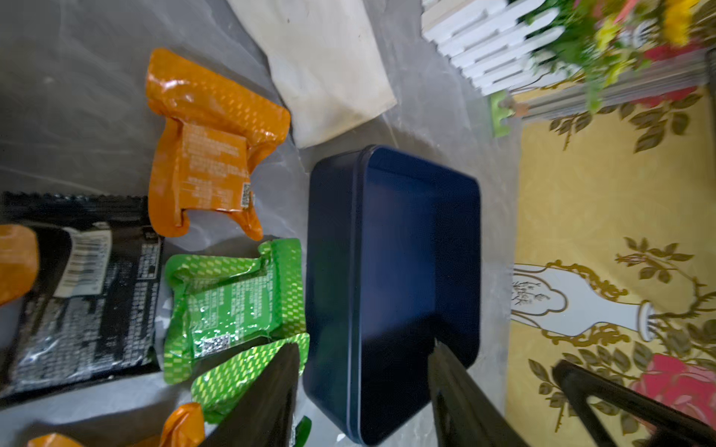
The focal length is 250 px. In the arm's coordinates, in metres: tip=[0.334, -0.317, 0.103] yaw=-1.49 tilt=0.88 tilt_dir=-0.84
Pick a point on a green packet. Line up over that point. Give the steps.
Green packet: pixel (237, 297)
Where the gripper would land: (265, 305)
Offset right in the picture ~ -0.016 m
Offset up in the picture ~ 0.008 m
Picture right, in the arm's axes = (cos(yaw), sin(yaw)) = (cos(-1.49), sin(-1.49)) = (0.081, -0.997)
Picture up, in the arm's axes = (-sin(yaw), cos(yaw)) = (0.997, 0.081)
Move = offset right * picture right + offset up * picture up = -0.016 * (0.081, -0.997) + 0.008 * (0.997, 0.081) = (0.007, 0.017) m
New position = tip + move = (0.334, -0.317) + (0.007, 0.017) = (0.341, -0.300) m
Distance to move = sqrt(0.007**2 + 0.017**2) = 0.018 m
Lined up before the move (within 0.02 m)? 0.018 < 0.02, so yes
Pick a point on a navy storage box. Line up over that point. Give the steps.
Navy storage box: pixel (393, 269)
Where the gripper would land: (265, 305)
Offset right in the picture ~ 0.140 m
Offset up in the picture ~ 0.004 m
Picture right, in the arm's axes = (cos(yaw), sin(yaw)) = (cos(-1.49), sin(-1.49)) = (0.081, -0.997)
Picture up, in the arm's axes = (-sin(yaw), cos(yaw)) = (0.997, 0.081)
Move = offset right * picture right + offset up * picture up = 0.140 * (0.081, -0.997) + 0.004 * (0.997, 0.081) = (0.015, -0.139) m
New position = tip + move = (0.334, -0.317) + (0.015, -0.139) = (0.349, -0.456) m
Distance to move = sqrt(0.015**2 + (-0.139)**2) = 0.140 m
Lined up before the move (within 0.02 m)? 0.140 >= 0.02, so no
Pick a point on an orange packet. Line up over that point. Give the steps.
Orange packet: pixel (227, 127)
Where the gripper would land: (265, 305)
Offset right in the picture ~ -0.022 m
Offset up in the picture ~ 0.101 m
Picture right, in the arm's axes = (cos(yaw), sin(yaw)) = (cos(-1.49), sin(-1.49)) = (0.081, -0.997)
Picture up, in the arm's axes = (-sin(yaw), cos(yaw)) = (0.997, 0.081)
Move = offset right * picture right + offset up * picture up = -0.022 * (0.081, -0.997) + 0.101 * (0.997, 0.081) = (0.099, 0.030) m
New position = tip + move = (0.334, -0.317) + (0.099, 0.030) = (0.433, -0.287) m
Distance to move = sqrt(0.099**2 + 0.030**2) = 0.103 m
Lined up before the move (within 0.02 m)? 0.103 >= 0.02, so no
